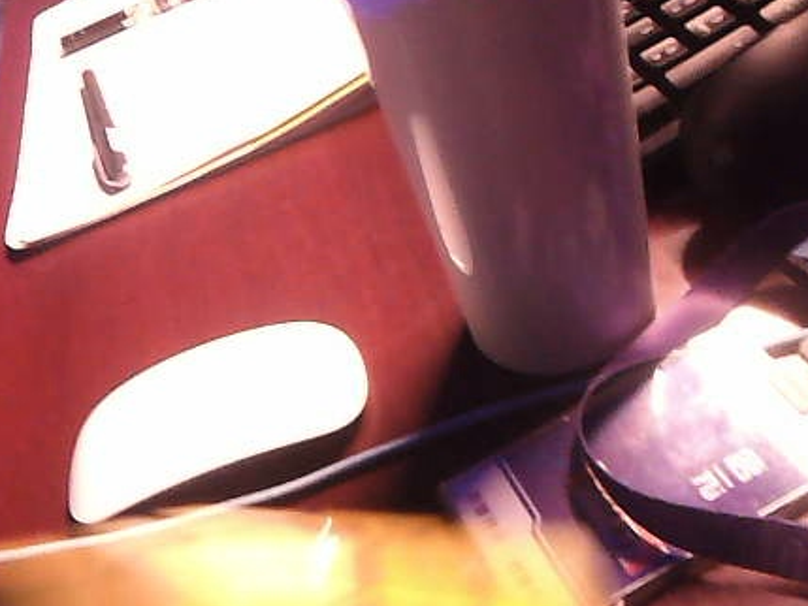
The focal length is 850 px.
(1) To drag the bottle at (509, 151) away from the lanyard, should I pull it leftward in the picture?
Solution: yes
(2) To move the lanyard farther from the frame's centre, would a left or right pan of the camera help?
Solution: left
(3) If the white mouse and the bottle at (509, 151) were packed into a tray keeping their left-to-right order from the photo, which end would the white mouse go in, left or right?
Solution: left
